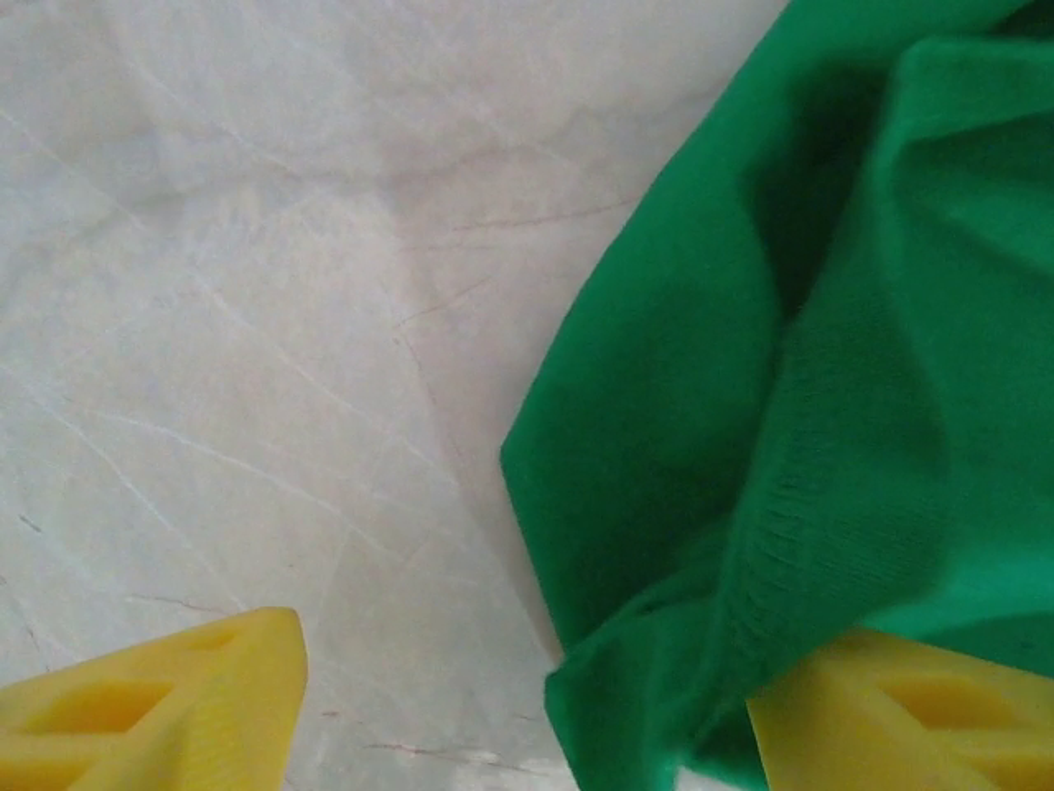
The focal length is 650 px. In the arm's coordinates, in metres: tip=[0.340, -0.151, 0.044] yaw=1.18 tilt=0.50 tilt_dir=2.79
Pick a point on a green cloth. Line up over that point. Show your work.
Green cloth: at (880, 160)
Spot straight below the gripper: (525, 598)
Error right in the picture: about 0.059 m
Error up in the picture: about 0.073 m
Picture right, in the arm's axes = (cos(yaw), sin(yaw)) = (cos(1.18), sin(1.18)) = (0.381, 0.925)
Picture up, in the arm's axes = (-sin(yaw), cos(yaw)) = (-0.925, 0.381)
Move = error right * picture right + error up * picture up = 0.059 * (0.381, 0.925) + 0.073 * (-0.925, 0.381) = (-0.045, 0.082) m
Target = tip + move = (0.340, -0.151) + (-0.045, 0.082) = (0.295, -0.069) m
Distance to move = sqrt((-0.045)^2 + 0.082^2) = 0.094 m
Already lined up (within 0.02 m)? 0.094 >= 0.02, so no
